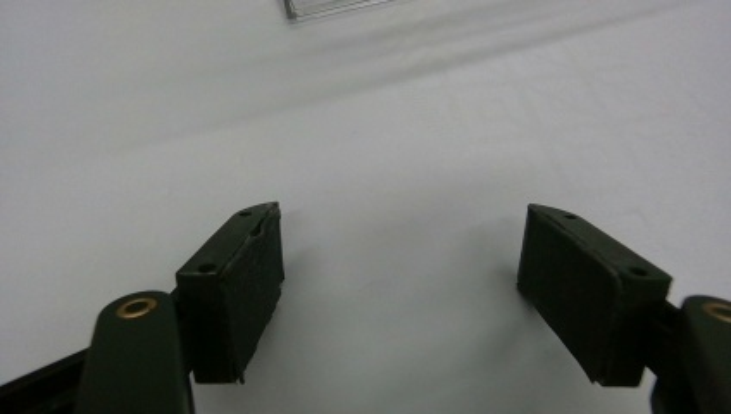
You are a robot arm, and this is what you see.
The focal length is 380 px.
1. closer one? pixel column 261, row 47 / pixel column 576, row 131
pixel column 576, row 131
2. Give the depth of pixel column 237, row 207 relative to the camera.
approximately 0.118 m
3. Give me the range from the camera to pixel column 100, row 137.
approximately 0.140 m
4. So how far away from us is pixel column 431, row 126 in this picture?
approximately 0.140 m
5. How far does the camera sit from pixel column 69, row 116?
approximately 0.144 m
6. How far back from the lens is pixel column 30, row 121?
approximately 0.143 m
